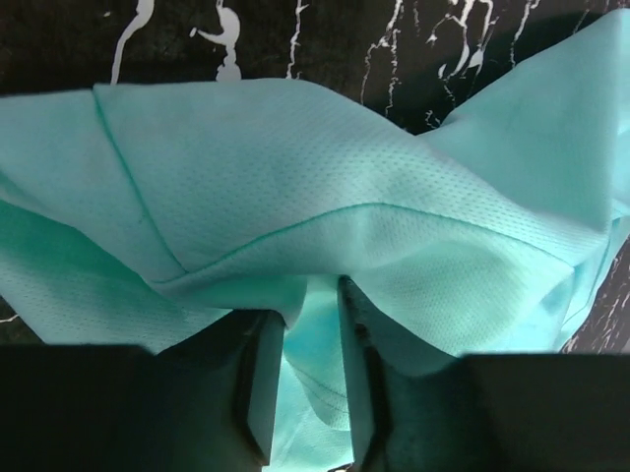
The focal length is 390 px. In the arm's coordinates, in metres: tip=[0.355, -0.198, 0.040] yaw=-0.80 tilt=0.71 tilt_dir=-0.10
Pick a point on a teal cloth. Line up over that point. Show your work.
Teal cloth: pixel (164, 206)
Spot straight below the gripper: (311, 289)
Error right in the picture ≈ -0.050 m
Error up in the picture ≈ 0.046 m
Picture right, in the arm's axes = (cos(yaw), sin(yaw)) = (cos(-0.80), sin(-0.80)) = (0.697, -0.717)
Picture up, in the arm's axes = (-sin(yaw), cos(yaw)) = (0.717, 0.697)
Move = error right × picture right + error up × picture up = -0.050 × (0.697, -0.717) + 0.046 × (0.717, 0.697) = (-0.002, 0.068) m
New position = tip + move = (0.355, -0.198) + (-0.002, 0.068) = (0.353, -0.130) m
Distance to move = √((-0.002)² + 0.068²) = 0.068 m
Lined up to begin with (within 0.02 m)? 0.068 ≥ 0.02, so no
